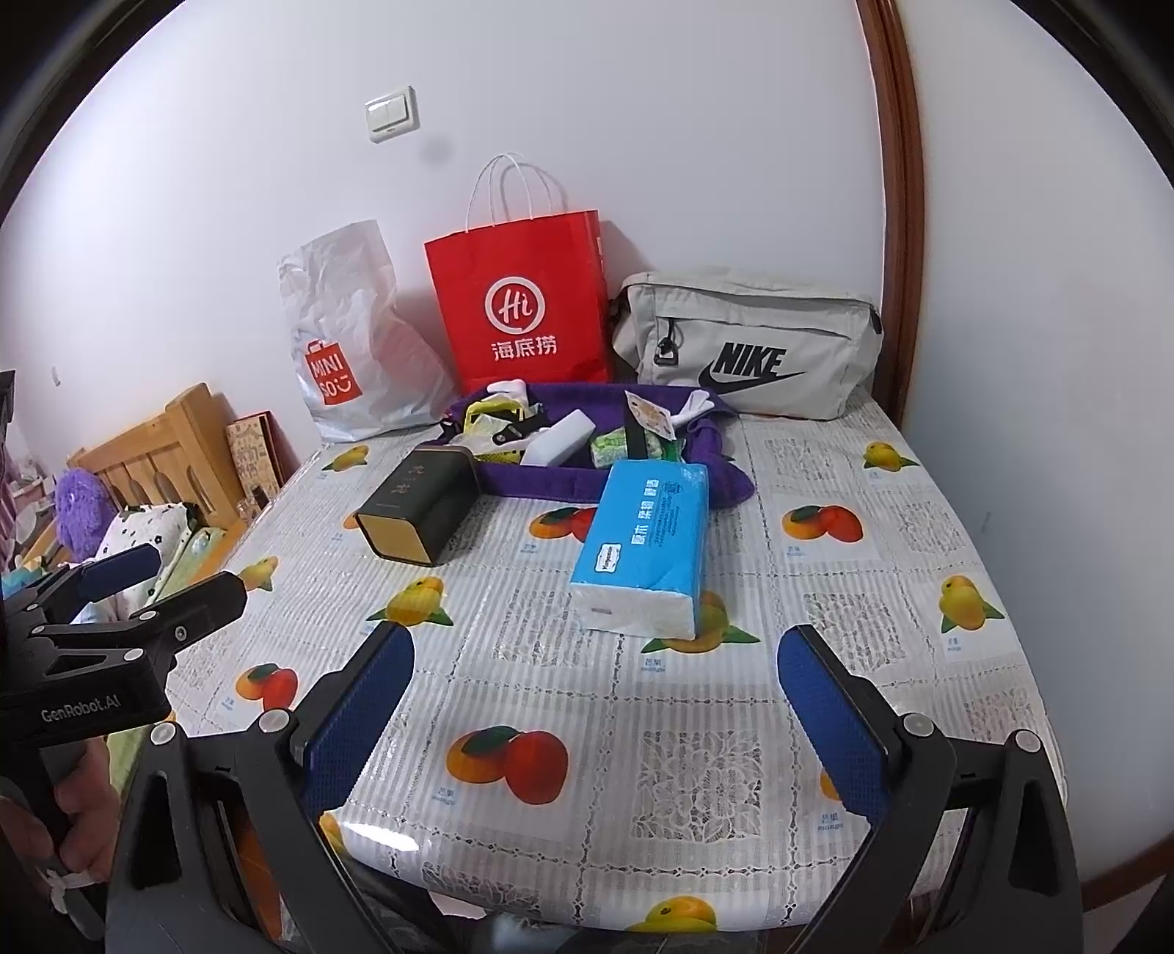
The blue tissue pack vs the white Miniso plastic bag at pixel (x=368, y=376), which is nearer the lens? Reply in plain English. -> Going with the blue tissue pack.
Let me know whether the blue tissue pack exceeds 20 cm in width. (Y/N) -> N
